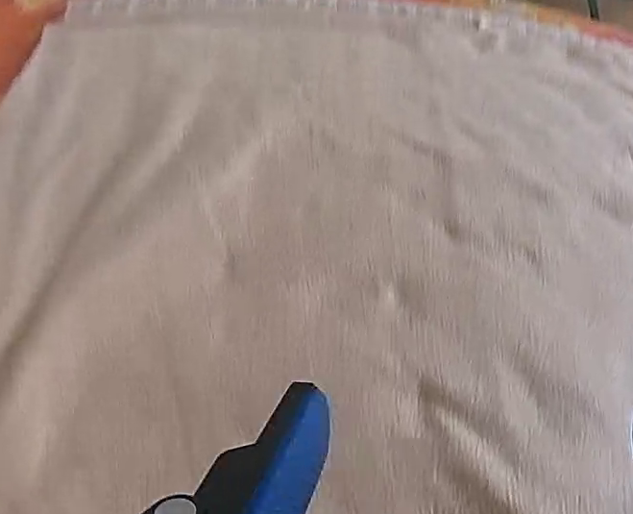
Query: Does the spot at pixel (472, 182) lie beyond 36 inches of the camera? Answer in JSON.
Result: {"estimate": false}
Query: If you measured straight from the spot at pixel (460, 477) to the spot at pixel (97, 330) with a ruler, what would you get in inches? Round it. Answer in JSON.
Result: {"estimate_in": 8}
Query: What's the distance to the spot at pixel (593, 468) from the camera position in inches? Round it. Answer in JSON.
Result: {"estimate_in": 10}
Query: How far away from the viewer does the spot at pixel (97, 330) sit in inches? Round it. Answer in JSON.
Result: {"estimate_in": 12}
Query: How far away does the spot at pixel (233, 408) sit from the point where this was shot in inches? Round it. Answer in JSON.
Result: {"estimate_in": 11}
